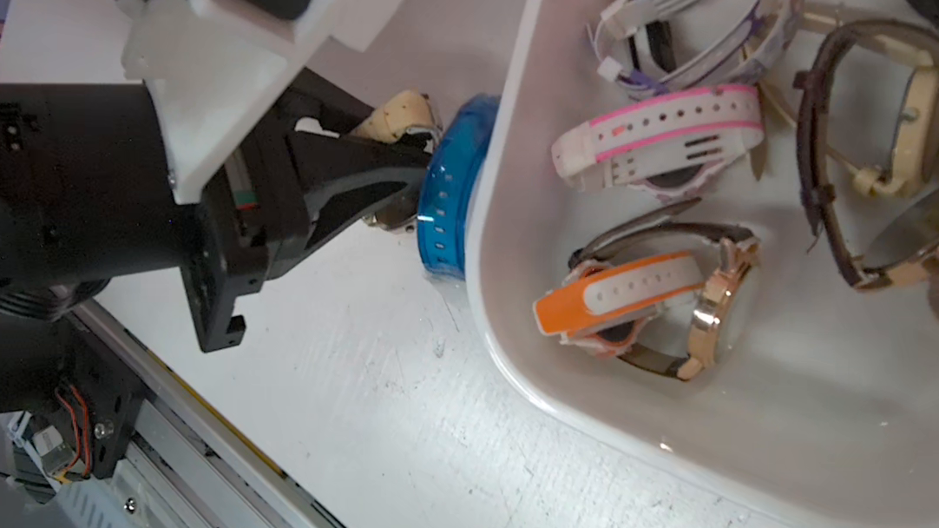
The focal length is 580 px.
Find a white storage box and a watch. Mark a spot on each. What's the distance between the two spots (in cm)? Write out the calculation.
White storage box: pixel (903, 435), depth: about 17.8 cm
Watch: pixel (660, 146), depth: about 20.0 cm
Offset in the image plane: about 11.0 cm
Depth offset = 20.0 - 17.8 = 2.2 cm
Total distance = sqrt(offset in the image plane^2 + depth offset^2) = sqrt(11.0^2 + 2.2^2) = 11.2 cm
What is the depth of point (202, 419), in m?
0.358
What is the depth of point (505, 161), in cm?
20.6
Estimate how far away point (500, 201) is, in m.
0.208
